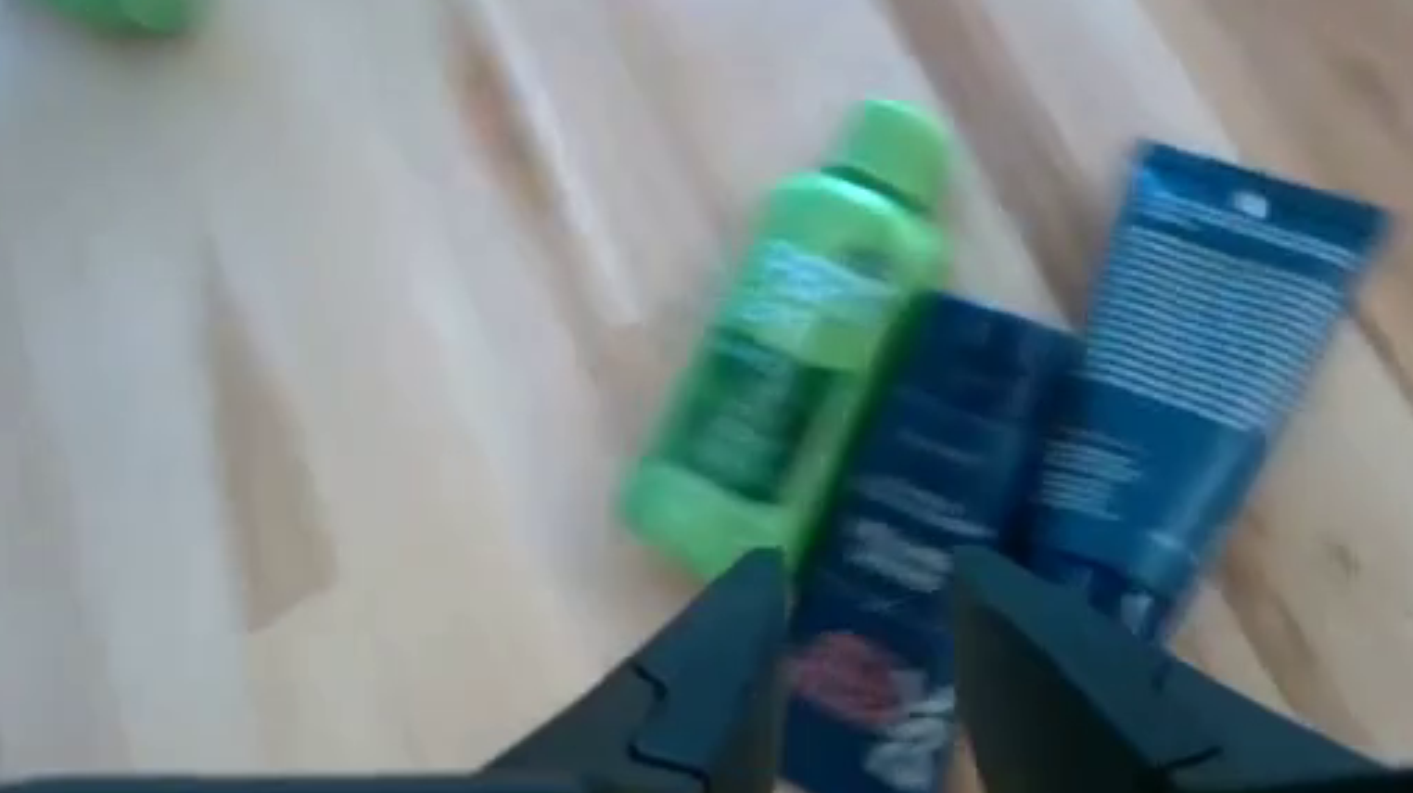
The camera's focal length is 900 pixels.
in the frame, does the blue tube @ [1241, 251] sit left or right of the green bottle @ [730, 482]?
right
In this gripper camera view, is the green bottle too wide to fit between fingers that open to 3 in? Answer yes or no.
No
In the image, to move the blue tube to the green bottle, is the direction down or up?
down
